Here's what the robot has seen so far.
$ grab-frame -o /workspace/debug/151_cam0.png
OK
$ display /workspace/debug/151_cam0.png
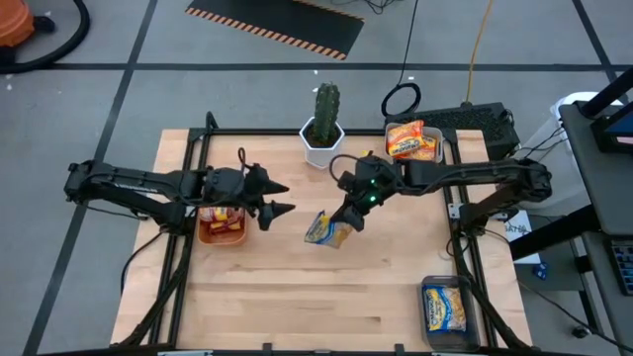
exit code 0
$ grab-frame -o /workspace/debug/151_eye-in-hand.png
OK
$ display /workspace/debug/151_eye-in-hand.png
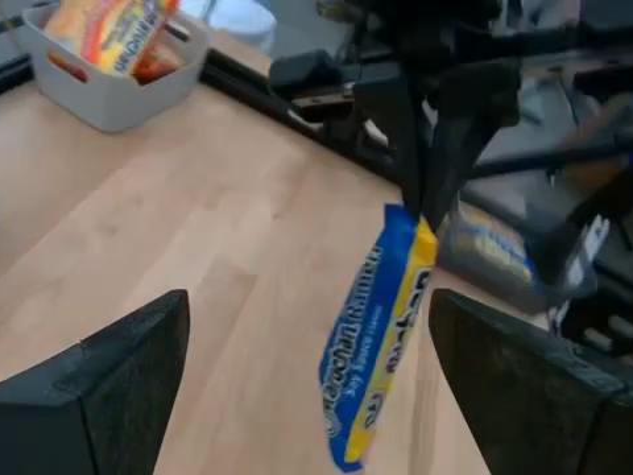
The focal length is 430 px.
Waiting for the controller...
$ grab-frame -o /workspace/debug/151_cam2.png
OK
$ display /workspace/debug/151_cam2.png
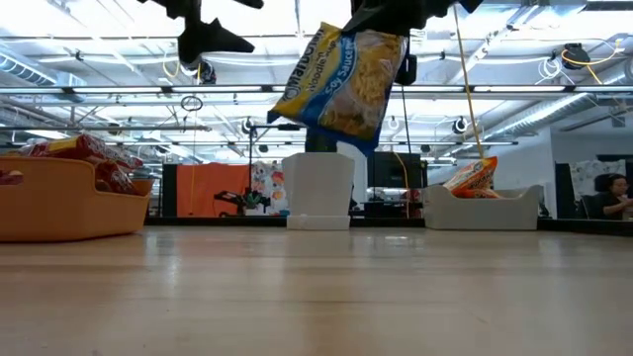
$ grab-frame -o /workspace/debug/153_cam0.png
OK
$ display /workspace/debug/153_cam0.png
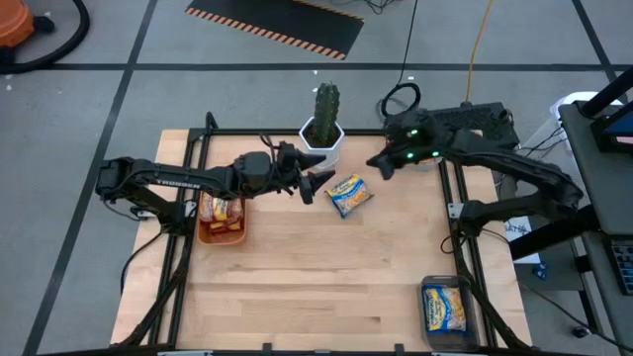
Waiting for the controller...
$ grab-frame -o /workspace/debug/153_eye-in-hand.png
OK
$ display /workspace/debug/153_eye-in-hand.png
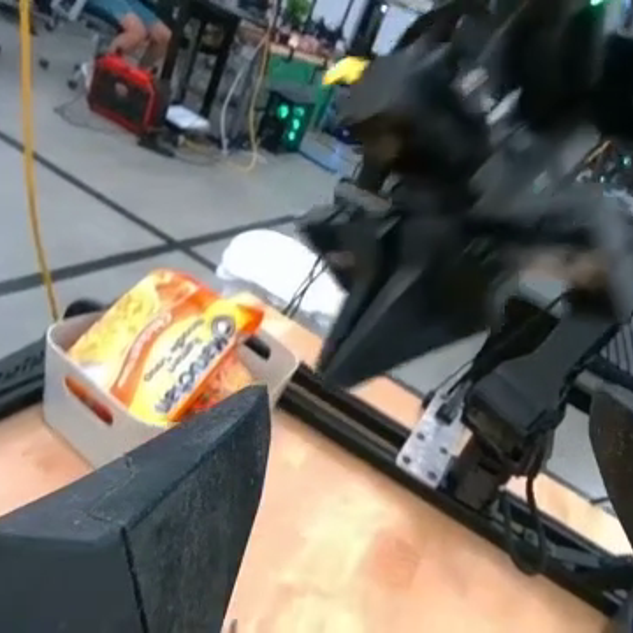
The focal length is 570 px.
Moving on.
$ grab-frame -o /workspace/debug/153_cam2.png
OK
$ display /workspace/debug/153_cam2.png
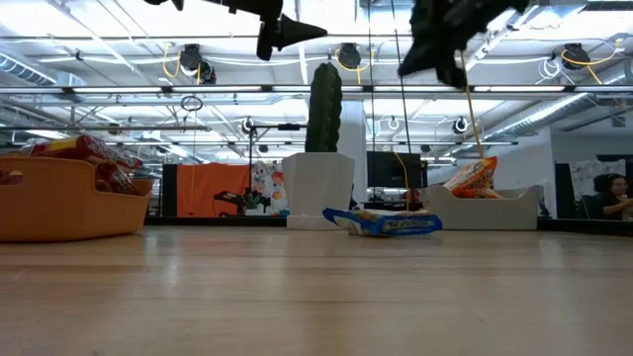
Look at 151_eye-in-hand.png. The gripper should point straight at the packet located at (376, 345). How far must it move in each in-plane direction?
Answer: right: 3.9 cm, then down: 6.1 cm
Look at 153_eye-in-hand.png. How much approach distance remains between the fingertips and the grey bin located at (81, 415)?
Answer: 28.1 cm
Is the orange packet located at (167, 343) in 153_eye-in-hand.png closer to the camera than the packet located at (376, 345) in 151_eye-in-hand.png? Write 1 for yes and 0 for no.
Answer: 0
